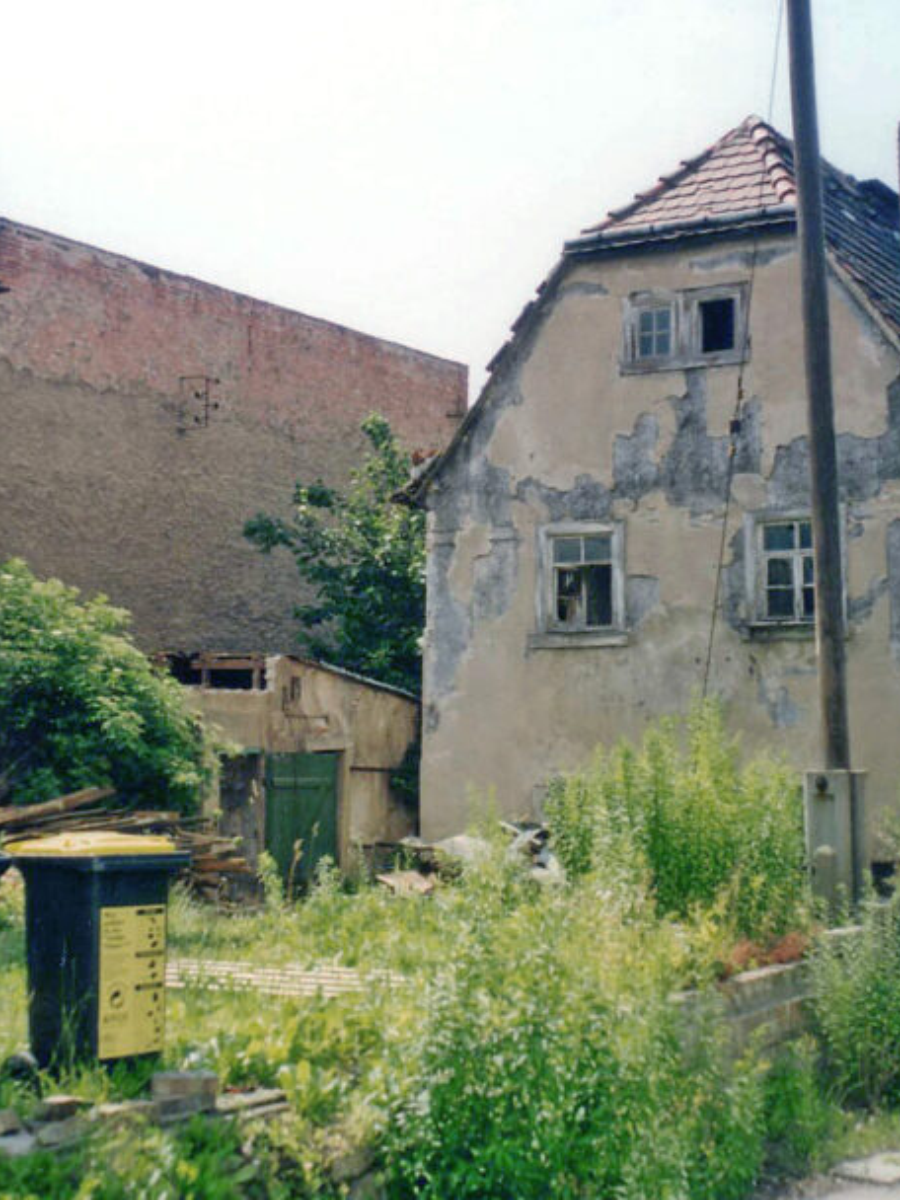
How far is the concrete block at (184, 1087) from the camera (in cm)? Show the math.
Edge pixels: (150, 1090), (219, 1090)
Physical span ~ 27.4 cm
Apparent span = 219 - 150 = 69 px
Focal length ~ 1640 px
Depth = focal length * physical span / apparent span = 1640 * 27.4 / 69 = 651.2 cm
